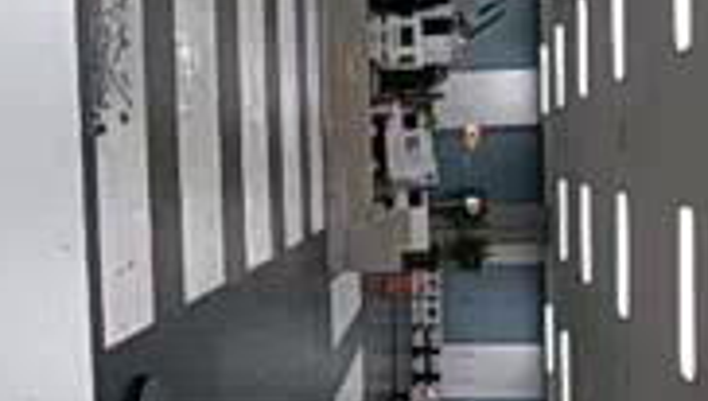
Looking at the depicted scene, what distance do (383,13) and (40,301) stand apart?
8206 millimetres

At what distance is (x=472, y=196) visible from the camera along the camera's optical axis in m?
10.28

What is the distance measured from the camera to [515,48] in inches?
398.16

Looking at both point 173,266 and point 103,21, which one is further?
point 173,266

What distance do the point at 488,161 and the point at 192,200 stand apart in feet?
24.32

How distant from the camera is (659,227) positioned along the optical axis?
7.09 meters

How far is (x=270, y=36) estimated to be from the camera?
4.65 meters

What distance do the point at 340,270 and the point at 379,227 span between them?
18.40 inches

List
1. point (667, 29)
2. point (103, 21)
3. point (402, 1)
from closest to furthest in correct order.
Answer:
point (103, 21) < point (667, 29) < point (402, 1)

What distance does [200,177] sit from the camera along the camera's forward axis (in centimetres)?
334.4

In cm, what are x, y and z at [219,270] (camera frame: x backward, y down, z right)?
(-357.3, 29.7, -57.3)

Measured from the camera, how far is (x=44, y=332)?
1.740ft

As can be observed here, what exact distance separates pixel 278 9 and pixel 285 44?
0.768ft

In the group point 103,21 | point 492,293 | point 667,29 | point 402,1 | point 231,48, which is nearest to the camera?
point 103,21

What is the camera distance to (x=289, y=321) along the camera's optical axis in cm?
508.4

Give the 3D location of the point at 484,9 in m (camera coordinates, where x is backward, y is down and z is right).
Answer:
(-9.904, -2.224, 1.503)

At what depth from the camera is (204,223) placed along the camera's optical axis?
11.064ft

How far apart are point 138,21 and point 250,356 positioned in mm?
1964

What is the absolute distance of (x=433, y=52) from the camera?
8.63 m

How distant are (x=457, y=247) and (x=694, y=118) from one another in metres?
4.69

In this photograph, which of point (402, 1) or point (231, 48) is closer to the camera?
point (231, 48)

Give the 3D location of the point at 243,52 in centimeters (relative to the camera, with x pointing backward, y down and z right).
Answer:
(-405.0, -71.3, -53.8)
